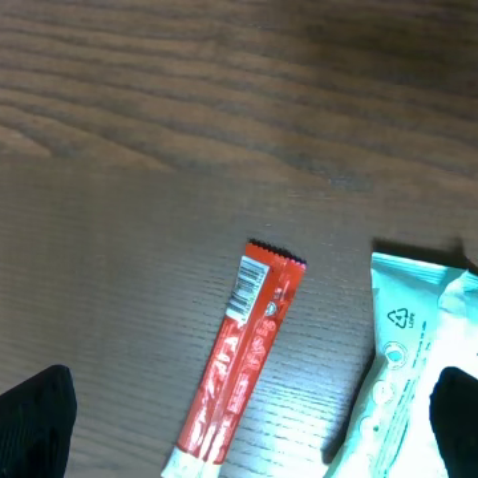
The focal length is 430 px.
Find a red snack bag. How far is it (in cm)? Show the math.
Pixel: (270, 272)
Opposite edges: (208, 359), (256, 378)
Span in the image = sqrt((256 - 208)**2 + (378 - 359)**2) = 52 px
True span ~ 2.8 cm
Depth = focal length * true span / span in the image = 430 * 2.8 / 52 = 23.2 cm
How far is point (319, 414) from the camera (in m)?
0.23
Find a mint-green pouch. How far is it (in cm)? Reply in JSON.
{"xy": [462, 320], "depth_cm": 19.5}
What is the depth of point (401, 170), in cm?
21.5
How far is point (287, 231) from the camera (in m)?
0.23
